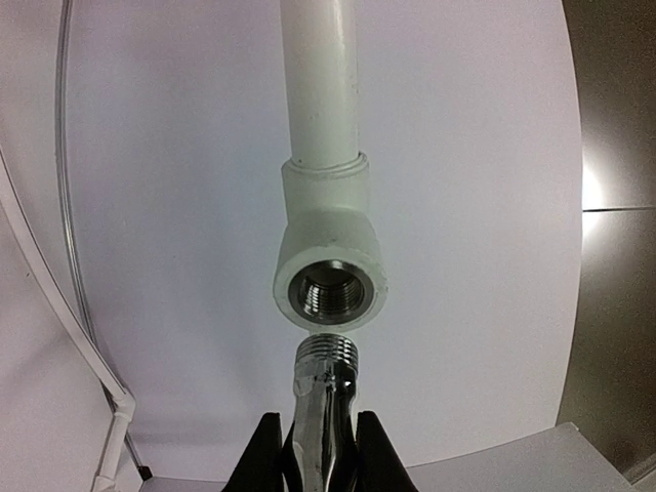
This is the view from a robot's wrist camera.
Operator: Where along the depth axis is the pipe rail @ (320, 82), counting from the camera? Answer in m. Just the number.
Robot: 0.107
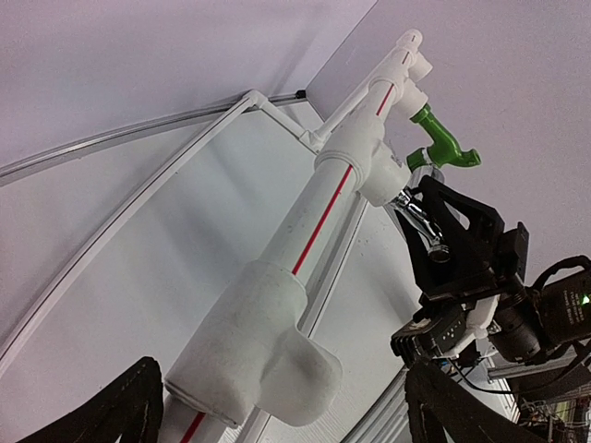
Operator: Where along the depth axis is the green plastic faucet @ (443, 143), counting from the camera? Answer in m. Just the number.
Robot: 0.309
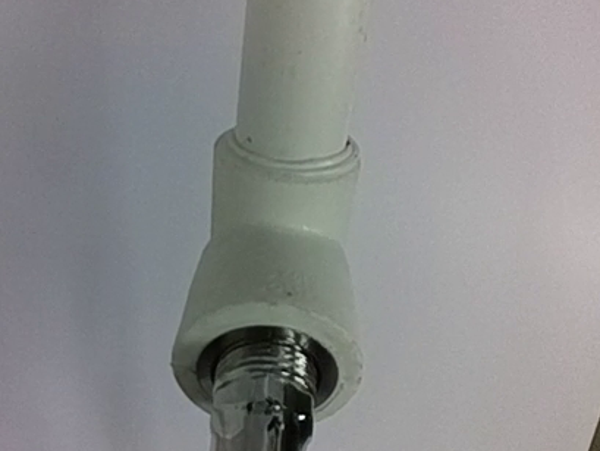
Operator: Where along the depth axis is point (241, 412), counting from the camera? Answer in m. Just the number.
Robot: 0.081
